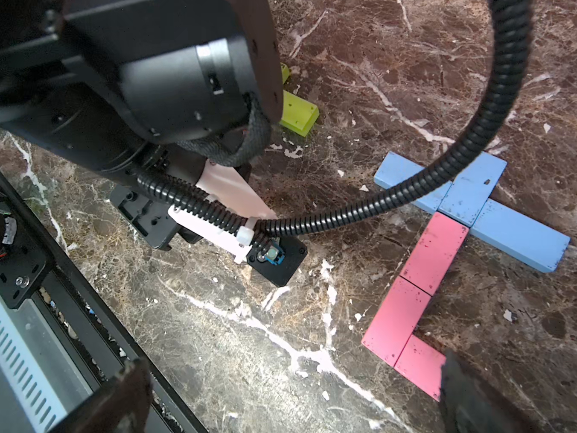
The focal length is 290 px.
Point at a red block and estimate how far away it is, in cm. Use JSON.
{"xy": [400, 310], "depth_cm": 23.2}
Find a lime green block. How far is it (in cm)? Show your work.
Location: (301, 112)
Endpoints: (288, 128), (303, 99)
Span in pixels = √((303 − 288)² + (128 − 99)²) = 33 px
Real span ≈ 3.4 cm
Distance = focal length × real span ÷ span in pixels = 290 × 3.4 ÷ 33 = 29.9 cm
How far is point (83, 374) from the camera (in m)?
0.307
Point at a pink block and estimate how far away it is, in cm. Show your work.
Location: (426, 265)
Endpoints: (416, 285), (452, 219)
Span in pixels = √((452 − 416)² + (285 − 219)²) = 75 px
Real span ≈ 6.0 cm
Distance = focal length × real span ÷ span in pixels = 290 × 6.0 ÷ 75 = 23.2 cm
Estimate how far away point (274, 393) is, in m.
0.254
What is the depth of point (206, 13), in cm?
8.8
